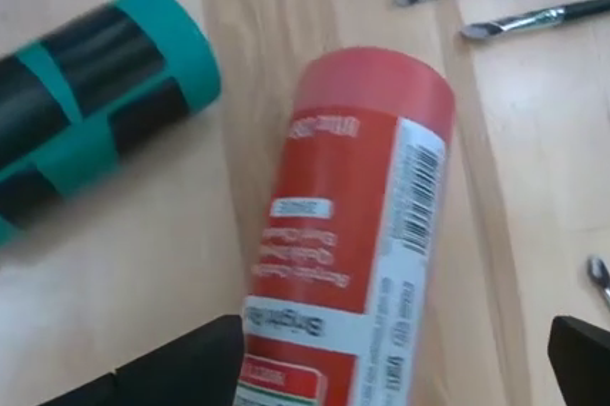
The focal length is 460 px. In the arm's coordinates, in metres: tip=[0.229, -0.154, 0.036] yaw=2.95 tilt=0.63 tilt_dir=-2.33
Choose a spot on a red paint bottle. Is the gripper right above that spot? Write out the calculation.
Red paint bottle: at (335, 289)
Where the gripper would land: (403, 330)
Error right in the picture: about -0.017 m
Error up in the picture: about 0.010 m
Picture right, in the arm's axes = (cos(yaw), sin(yaw)) = (cos(2.95), sin(2.95)) = (-0.982, 0.190)
Picture up, in the arm's axes = (-sin(yaw), cos(yaw)) = (-0.190, -0.982)
Move = error right * picture right + error up * picture up = -0.017 * (-0.982, 0.190) + 0.010 * (-0.190, -0.982) = (0.015, -0.013) m
Goal = tip + move = (0.229, -0.154) + (0.015, -0.013) = (0.244, -0.167) m
Length of the move = sqrt(0.015^2 + (-0.013)^2) = 0.01985 m
Lined up (within 0.02 m)? 0.01985 < 0.02, so yes
